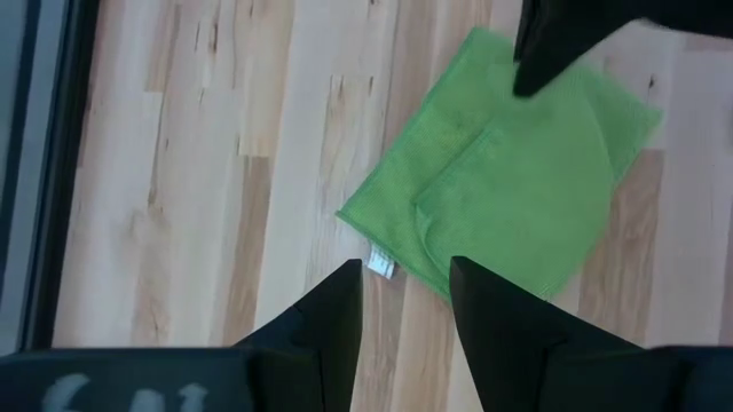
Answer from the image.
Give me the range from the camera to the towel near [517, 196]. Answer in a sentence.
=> Along the camera's viewing axis, the towel near [517, 196] is 0.290 metres out.
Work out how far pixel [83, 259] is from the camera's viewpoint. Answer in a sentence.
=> Looking through the camera, pixel [83, 259] is about 0.379 metres away.
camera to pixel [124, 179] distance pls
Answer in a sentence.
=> Looking through the camera, pixel [124, 179] is about 0.373 metres away.
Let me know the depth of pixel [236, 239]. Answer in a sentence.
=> Pixel [236, 239] lies at roughly 0.342 metres from the camera.
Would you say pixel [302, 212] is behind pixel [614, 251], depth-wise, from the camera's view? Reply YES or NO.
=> YES
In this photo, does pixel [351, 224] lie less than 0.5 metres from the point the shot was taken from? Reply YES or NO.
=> YES
